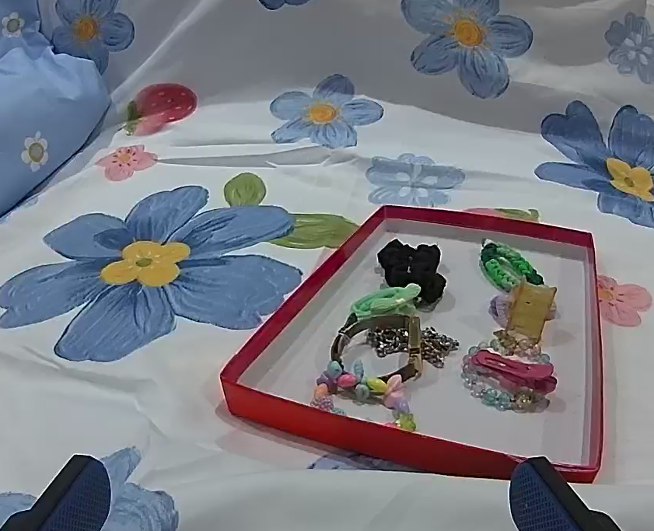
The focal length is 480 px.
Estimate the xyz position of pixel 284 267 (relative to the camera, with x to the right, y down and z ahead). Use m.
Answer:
(-0.036, 0.002, 0.407)

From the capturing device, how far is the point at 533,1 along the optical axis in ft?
1.816

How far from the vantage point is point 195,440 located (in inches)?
9.65

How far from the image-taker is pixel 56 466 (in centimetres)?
21.4

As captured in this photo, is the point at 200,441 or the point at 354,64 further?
the point at 354,64

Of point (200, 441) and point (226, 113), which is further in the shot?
point (226, 113)

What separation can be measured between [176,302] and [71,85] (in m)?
0.449

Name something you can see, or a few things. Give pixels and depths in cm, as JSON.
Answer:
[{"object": "pink clip", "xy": [515, 372], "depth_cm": 26.8}, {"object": "shallow red tray", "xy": [599, 357], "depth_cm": 25.9}, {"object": "black scrunchie", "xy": [411, 263], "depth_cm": 39.2}]

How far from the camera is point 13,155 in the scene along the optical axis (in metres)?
0.499

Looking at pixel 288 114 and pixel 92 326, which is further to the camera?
pixel 288 114

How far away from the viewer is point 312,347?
0.323 m

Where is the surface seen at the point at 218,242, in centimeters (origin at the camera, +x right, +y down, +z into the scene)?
(-10.0, -2.2, 44.1)

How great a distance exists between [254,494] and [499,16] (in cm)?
64.7

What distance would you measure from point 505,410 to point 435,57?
0.490 metres

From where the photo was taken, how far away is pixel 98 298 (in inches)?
14.56

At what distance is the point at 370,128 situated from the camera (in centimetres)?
59.9

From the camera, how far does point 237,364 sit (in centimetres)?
28.2

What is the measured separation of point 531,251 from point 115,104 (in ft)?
2.038
